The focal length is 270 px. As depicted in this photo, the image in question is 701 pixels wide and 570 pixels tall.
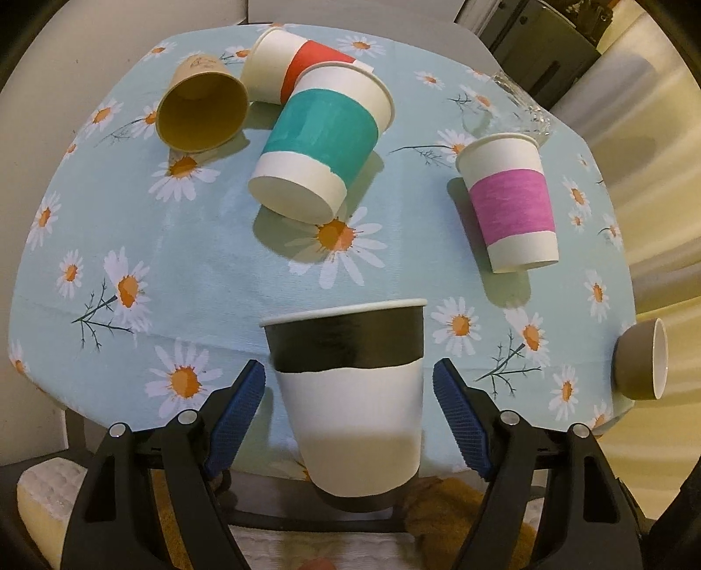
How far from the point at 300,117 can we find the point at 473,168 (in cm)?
12.1

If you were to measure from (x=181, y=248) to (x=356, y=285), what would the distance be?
0.117 m

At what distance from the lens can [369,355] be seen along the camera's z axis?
0.271 feet

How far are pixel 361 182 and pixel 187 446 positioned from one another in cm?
18.5

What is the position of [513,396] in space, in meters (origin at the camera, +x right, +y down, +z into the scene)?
(0.122, 0.078, 0.168)

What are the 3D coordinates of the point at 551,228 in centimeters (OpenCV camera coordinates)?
(13.4, -4.4, 14.2)

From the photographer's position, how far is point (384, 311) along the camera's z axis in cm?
8.6

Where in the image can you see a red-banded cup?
[299,62]

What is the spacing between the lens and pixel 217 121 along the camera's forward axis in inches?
6.20

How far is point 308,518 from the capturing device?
12.5 cm

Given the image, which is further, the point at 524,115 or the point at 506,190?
the point at 524,115

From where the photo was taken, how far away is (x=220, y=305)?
147mm

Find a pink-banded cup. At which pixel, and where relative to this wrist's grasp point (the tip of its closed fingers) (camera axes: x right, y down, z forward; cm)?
(512, 206), offset (10.3, -9.1, 1.5)

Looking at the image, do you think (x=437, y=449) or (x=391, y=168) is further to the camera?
(x=391, y=168)

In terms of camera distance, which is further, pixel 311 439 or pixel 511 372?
pixel 511 372

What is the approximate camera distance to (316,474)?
0.317ft

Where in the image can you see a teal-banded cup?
(320, 140)

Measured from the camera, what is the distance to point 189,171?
0.161m

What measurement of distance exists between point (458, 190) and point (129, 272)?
257 mm

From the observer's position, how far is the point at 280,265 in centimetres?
15.9

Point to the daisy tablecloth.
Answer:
(211, 272)

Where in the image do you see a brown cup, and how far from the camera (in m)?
(202, 109), 0.142 m
